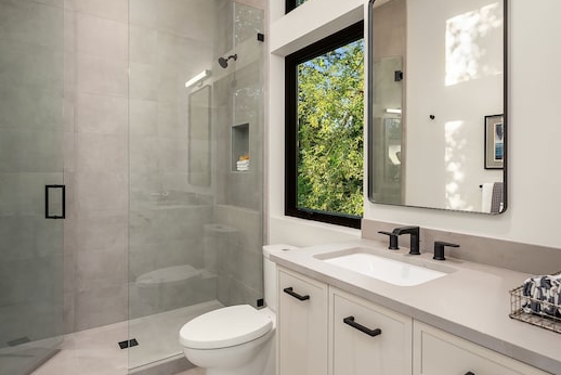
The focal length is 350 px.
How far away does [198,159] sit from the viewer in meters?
2.32

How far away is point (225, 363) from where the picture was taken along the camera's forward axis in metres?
1.69

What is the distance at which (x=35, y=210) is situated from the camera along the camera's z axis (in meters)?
2.22

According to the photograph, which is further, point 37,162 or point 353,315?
point 37,162

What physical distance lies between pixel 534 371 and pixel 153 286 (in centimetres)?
199

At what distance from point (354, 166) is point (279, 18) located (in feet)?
3.91

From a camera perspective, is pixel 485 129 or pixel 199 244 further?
pixel 199 244

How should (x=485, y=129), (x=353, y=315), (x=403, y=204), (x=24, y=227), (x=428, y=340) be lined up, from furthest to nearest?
(x=24, y=227) > (x=403, y=204) > (x=485, y=129) > (x=353, y=315) > (x=428, y=340)

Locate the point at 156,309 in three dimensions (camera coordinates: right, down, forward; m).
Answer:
(-0.76, 0.75, 2.17)

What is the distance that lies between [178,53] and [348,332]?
1928mm

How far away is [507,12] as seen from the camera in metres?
1.21

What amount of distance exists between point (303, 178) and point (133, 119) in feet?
3.85

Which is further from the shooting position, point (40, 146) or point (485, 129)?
point (40, 146)

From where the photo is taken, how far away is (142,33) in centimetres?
213

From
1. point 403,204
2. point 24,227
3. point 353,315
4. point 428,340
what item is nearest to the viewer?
point 428,340

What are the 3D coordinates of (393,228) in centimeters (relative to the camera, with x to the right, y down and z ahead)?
(52, 19, 159)

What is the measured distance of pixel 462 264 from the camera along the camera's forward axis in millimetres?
1240

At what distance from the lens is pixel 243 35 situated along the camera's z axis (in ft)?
8.25

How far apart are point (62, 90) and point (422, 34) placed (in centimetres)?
225

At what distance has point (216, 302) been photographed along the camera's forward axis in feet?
7.87

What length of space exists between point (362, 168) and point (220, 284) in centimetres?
124

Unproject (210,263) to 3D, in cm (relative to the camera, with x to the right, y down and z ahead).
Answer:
(-47, 52, 241)

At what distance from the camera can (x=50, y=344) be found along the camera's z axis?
7.52ft
